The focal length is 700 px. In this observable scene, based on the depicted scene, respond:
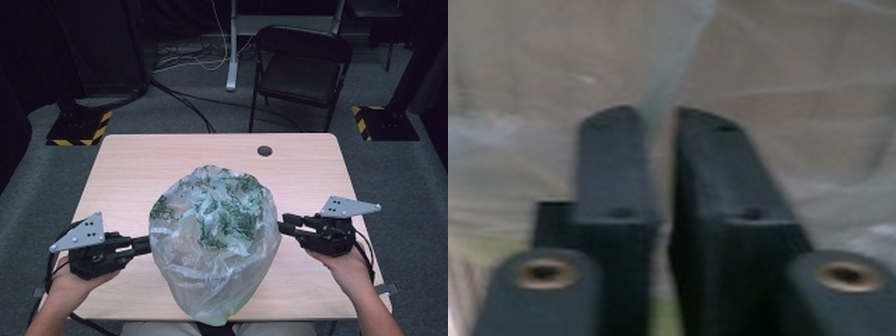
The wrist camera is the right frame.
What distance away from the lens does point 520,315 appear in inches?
2.53

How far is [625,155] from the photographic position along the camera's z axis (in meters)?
0.09

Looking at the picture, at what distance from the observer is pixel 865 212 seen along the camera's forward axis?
0.472 ft

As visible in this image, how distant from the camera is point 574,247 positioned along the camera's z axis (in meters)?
0.08

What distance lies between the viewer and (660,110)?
4.73 inches

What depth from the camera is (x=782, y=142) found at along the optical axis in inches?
5.27

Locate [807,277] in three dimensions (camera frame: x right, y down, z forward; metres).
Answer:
(0.013, 0.011, 0.073)

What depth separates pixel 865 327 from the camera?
6.6 cm

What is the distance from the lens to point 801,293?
7.1 centimetres

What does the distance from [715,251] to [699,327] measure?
0.43 inches

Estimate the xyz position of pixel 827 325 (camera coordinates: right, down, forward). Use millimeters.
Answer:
(14, 14, 66)

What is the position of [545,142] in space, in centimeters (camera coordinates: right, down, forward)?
(-2.5, -0.5, 13.6)

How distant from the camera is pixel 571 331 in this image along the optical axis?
0.06m
